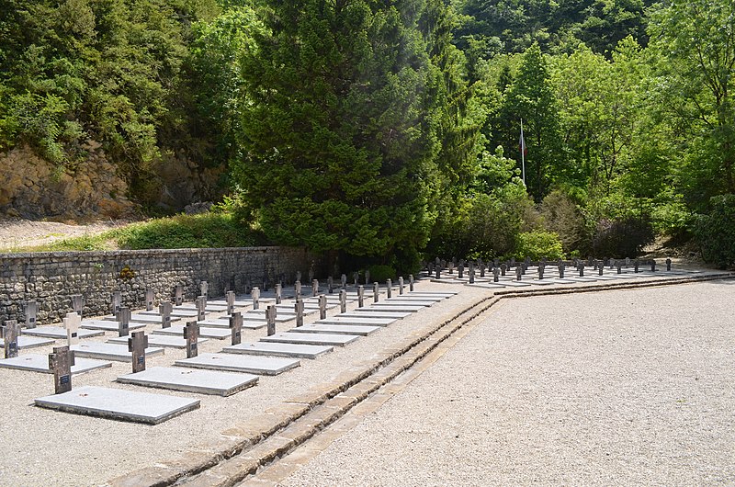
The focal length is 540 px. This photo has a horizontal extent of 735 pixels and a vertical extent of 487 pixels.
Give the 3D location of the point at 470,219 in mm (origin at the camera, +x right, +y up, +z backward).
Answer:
(5133, 1209, -26766)

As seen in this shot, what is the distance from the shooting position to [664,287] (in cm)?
1877

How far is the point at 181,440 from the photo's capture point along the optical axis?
438 cm

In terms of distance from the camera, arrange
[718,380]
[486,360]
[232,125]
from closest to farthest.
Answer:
1. [718,380]
2. [486,360]
3. [232,125]

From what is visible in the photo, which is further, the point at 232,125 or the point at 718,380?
the point at 232,125

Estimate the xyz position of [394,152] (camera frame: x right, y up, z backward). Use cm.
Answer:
(97, 327, -1927)

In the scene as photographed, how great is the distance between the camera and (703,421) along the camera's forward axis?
16.4ft

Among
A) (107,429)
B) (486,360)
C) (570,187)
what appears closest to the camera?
(107,429)

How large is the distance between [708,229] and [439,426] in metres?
24.2

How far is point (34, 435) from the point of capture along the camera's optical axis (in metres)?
4.58

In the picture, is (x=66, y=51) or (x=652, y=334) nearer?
(x=652, y=334)

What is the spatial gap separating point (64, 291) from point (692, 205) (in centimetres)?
2700

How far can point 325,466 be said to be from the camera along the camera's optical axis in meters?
4.15

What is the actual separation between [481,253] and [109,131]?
18310 millimetres

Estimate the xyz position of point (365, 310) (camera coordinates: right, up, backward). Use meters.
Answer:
(-0.06, -1.61, -13.00)

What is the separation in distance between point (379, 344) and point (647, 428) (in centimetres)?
460

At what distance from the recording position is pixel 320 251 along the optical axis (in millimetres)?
19734

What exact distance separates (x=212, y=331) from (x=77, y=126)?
1636 cm

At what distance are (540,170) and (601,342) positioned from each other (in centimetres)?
3143

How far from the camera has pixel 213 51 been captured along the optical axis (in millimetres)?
28219

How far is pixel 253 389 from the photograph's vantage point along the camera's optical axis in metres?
6.07

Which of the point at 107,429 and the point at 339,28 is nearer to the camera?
the point at 107,429

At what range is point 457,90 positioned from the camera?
1066 inches
